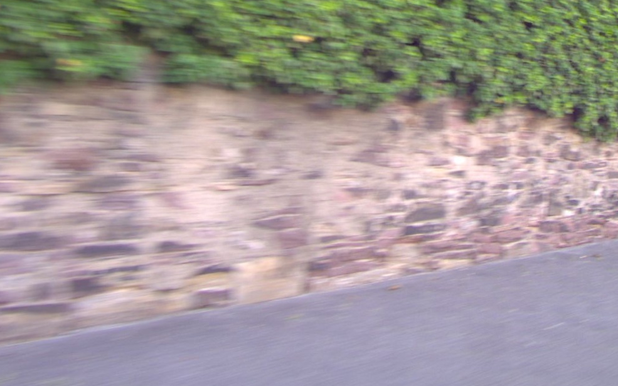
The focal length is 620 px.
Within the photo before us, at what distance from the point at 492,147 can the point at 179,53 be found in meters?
3.32

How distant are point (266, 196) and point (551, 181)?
356 cm

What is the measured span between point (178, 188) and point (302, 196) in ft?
3.28

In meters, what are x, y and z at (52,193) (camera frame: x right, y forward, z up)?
(-1.56, 4.13, 0.01)

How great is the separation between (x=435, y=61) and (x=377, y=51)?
1.80 ft

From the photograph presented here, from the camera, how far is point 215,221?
15.5 feet

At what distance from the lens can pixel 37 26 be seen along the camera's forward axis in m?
3.71

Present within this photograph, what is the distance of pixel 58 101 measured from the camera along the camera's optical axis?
4.07m

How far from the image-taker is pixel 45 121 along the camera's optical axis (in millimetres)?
4020

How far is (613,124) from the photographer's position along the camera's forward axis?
6978mm

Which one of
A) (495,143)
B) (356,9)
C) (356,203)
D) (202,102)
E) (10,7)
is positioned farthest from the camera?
(495,143)

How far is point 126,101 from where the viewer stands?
4.29 m

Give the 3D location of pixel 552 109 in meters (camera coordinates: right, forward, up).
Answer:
(2.60, 6.34, 0.85)

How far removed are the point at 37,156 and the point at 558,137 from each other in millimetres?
5217

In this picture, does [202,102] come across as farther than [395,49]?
No

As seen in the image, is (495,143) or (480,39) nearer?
(480,39)

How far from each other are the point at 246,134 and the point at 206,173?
0.41 m

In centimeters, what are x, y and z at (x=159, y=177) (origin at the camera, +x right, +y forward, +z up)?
(-100, 443, 11)

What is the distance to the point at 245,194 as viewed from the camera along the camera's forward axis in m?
4.77

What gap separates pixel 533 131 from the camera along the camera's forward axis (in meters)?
6.47

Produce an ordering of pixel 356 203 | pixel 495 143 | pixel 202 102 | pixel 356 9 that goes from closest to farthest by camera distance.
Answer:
pixel 202 102, pixel 356 9, pixel 356 203, pixel 495 143

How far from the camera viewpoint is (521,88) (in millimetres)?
6015

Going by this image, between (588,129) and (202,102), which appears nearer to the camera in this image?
(202,102)
